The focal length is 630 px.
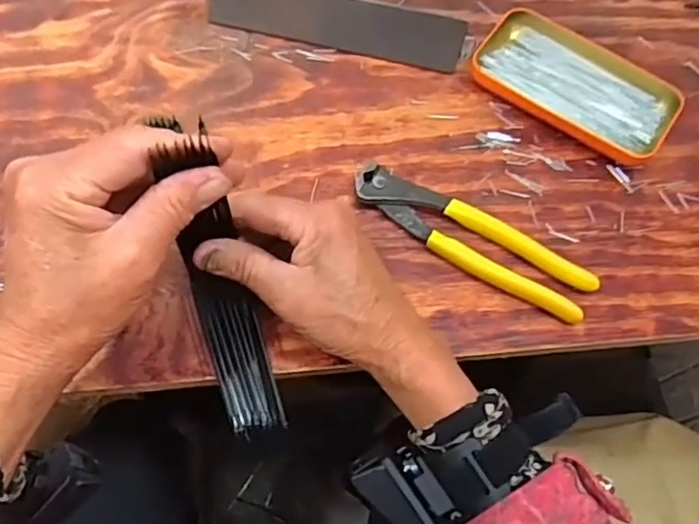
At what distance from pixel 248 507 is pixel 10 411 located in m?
0.867

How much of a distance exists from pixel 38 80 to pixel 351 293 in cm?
29.7

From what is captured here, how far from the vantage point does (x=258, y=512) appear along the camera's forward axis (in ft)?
3.455

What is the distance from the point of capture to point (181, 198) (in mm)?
289

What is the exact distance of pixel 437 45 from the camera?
0.496m

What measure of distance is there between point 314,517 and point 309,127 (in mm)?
806

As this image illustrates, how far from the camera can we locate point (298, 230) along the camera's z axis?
1.109 ft

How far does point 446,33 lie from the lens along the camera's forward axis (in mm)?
492

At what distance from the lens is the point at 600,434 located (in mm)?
989

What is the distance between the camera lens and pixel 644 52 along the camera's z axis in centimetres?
53.4

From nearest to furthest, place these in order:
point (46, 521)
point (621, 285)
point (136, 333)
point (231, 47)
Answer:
1. point (46, 521)
2. point (136, 333)
3. point (621, 285)
4. point (231, 47)

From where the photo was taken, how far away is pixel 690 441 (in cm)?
103.6

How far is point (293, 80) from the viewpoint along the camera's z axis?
1.570 feet

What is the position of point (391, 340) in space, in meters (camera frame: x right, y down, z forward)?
(0.022, 0.042, 0.333)

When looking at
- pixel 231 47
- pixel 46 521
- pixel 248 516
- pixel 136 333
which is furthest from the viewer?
pixel 248 516

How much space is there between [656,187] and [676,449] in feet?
2.244

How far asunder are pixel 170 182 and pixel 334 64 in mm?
245

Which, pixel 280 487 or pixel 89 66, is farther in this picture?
pixel 280 487

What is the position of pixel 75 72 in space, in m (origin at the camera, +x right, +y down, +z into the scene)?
(-0.202, -0.139, 0.460)

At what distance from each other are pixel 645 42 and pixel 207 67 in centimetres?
35.6

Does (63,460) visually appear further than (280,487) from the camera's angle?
No

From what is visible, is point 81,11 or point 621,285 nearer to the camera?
point 621,285

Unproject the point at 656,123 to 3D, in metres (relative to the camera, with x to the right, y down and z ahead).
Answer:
(0.228, -0.103, 0.488)
